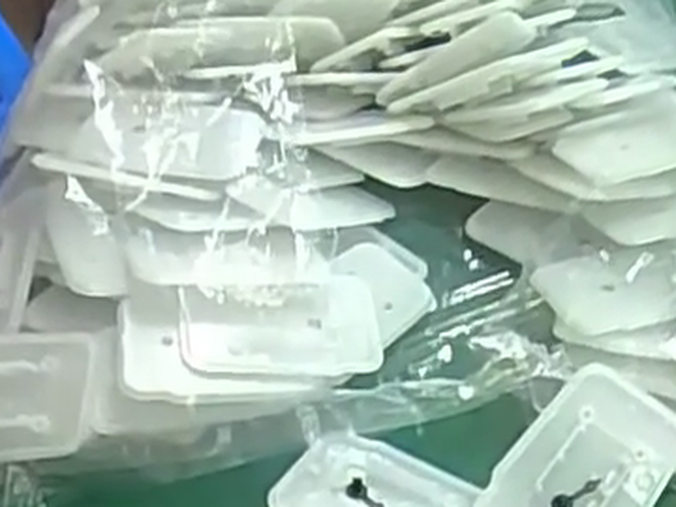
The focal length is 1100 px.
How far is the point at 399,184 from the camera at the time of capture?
444mm

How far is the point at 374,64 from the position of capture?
17.37 inches

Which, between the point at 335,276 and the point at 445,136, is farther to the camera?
the point at 445,136

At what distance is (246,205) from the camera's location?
0.400 metres

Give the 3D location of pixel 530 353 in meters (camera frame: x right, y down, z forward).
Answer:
(0.064, 0.034, 0.364)

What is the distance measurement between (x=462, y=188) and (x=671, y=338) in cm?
11.4

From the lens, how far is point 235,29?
1.424 ft

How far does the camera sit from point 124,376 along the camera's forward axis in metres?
0.366

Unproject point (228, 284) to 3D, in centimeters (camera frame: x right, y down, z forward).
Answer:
(-3.7, 1.0, 37.6)

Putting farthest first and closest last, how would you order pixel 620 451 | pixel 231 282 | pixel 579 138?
1. pixel 579 138
2. pixel 231 282
3. pixel 620 451

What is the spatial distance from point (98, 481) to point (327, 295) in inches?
3.85

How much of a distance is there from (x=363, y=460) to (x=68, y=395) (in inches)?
3.89

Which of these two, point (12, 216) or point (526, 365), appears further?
point (12, 216)

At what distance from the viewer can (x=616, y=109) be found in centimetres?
41.6

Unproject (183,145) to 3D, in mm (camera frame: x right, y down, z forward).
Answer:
(-56, -39, 406)

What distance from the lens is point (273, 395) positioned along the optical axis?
0.373 m

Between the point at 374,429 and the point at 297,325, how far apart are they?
0.048 metres

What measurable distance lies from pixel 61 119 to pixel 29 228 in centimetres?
5.0

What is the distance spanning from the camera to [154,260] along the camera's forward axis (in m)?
0.383

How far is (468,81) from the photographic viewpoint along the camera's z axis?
1.386ft

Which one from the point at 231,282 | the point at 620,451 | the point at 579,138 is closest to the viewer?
the point at 620,451

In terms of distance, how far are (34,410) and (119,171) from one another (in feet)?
0.287

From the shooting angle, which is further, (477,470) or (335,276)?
(335,276)
